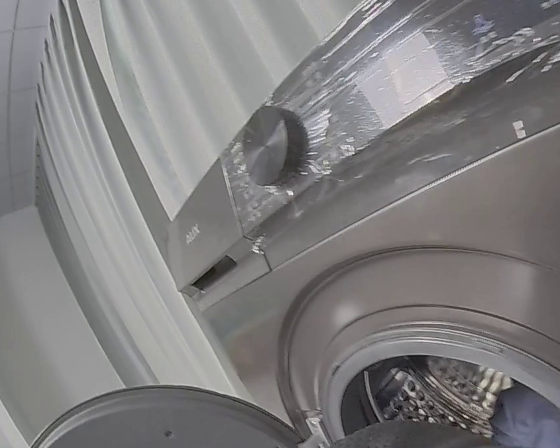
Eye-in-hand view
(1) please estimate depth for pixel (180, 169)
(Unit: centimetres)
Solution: Roughly 142.4 centimetres
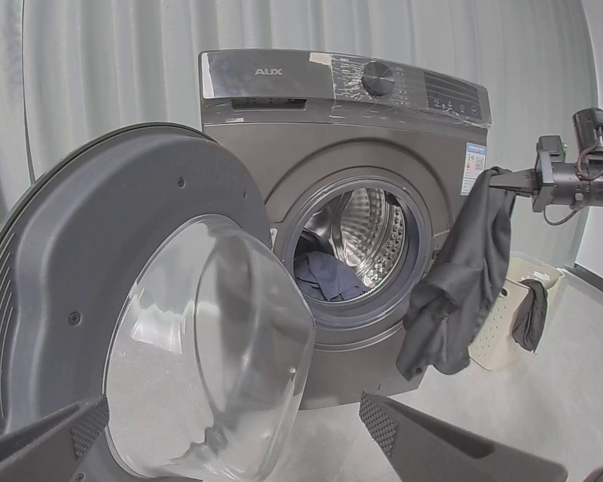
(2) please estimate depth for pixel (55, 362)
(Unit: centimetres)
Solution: Roughly 9.2 centimetres
